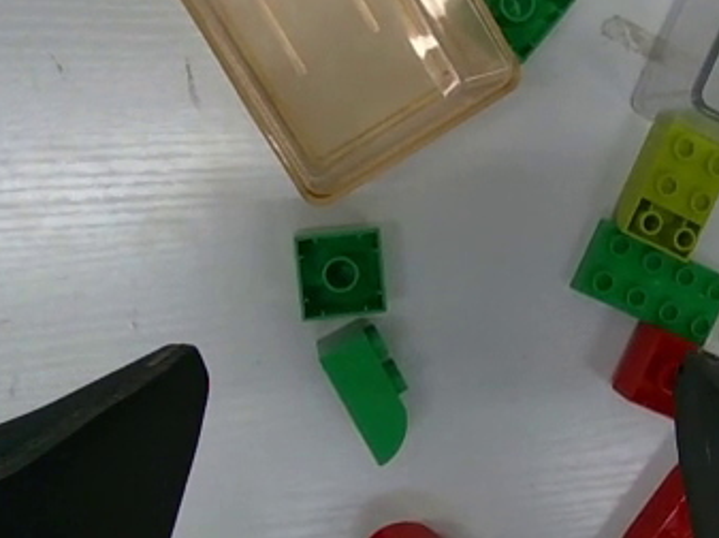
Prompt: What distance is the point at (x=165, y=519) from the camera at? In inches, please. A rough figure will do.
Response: 5 inches.

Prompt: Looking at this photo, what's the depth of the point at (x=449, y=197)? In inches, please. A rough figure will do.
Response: 13 inches.

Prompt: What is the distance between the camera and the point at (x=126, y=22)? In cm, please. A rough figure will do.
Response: 31 centimetres.

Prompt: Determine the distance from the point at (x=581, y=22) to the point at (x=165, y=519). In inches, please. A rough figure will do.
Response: 10 inches.

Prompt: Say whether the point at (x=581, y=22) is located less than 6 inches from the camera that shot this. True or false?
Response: False.

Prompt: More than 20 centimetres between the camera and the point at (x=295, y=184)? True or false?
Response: True.

